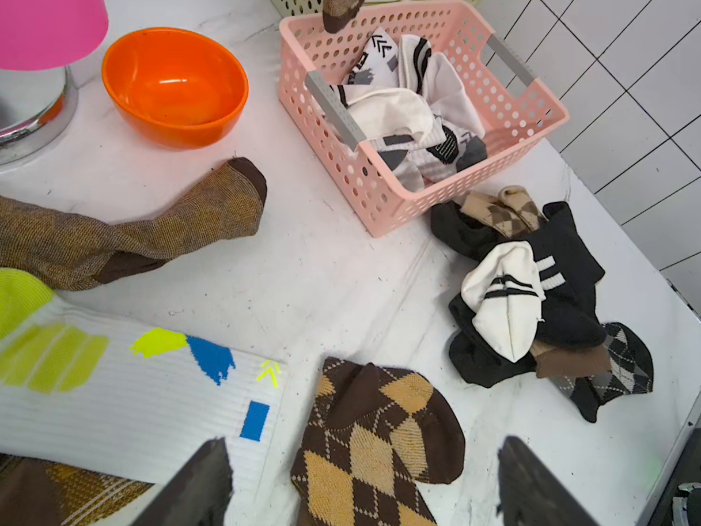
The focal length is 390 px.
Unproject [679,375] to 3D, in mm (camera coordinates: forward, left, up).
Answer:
(448, -371, -118)

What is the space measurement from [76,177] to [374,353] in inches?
10.93

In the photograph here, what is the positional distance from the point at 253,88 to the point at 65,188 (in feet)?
0.665

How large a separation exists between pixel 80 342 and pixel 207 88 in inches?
9.03

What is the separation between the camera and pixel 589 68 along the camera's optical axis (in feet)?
1.789

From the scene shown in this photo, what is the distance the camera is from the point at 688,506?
0.359m

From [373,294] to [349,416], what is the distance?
0.103 metres

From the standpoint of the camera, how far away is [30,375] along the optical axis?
22.9 cm

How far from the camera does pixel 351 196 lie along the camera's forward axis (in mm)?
375

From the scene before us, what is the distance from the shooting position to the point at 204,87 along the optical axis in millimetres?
355

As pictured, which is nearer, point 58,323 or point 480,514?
point 480,514

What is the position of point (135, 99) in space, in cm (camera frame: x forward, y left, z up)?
(32.3, 18.4, 13.2)

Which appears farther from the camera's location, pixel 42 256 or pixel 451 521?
pixel 42 256

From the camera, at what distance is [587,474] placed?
1.172 feet

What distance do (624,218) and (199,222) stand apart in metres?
0.605

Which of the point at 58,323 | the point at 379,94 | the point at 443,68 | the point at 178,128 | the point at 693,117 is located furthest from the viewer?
the point at 693,117

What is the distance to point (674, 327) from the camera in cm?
48.0

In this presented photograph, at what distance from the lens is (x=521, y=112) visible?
0.484 m

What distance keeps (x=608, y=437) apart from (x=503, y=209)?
0.737 ft

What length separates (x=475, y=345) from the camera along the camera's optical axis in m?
0.354

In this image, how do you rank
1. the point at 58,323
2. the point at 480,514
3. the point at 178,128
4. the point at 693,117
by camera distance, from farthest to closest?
1. the point at 693,117
2. the point at 178,128
3. the point at 58,323
4. the point at 480,514

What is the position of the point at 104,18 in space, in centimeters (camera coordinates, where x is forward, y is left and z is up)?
(21.2, 14.0, 13.1)

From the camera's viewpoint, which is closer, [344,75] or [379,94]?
[379,94]
